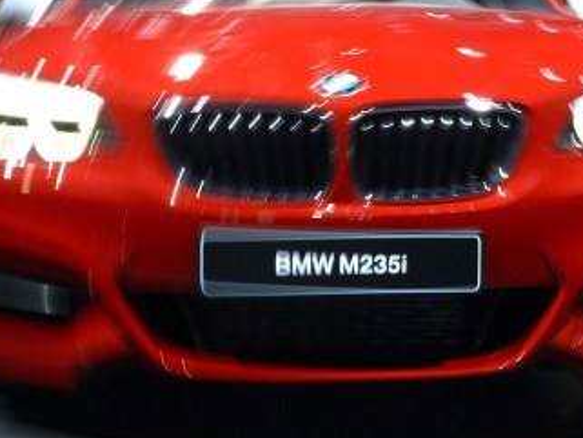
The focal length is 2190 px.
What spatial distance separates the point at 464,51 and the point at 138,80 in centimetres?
76

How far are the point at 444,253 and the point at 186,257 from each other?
21.9 inches

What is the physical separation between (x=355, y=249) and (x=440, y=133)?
1.10 feet

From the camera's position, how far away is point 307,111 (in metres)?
4.79

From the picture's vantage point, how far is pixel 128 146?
482cm

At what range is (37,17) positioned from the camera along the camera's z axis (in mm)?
5821

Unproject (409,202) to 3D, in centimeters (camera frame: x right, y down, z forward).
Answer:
(26, -4, 476)

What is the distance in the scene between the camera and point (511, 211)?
4748 millimetres

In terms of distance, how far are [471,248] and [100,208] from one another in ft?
2.65

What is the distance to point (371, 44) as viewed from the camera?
16.6ft

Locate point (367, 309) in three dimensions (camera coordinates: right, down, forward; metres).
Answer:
(0.17, 0.20, 4.78)

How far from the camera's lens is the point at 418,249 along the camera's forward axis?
4737 mm

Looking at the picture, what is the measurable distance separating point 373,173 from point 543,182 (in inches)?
14.8

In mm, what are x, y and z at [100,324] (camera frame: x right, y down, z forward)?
(-415, 229, 4829)

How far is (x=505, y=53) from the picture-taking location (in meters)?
5.09

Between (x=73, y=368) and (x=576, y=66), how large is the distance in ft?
4.42

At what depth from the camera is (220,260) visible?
4729 millimetres

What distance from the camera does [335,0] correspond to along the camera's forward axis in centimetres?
588
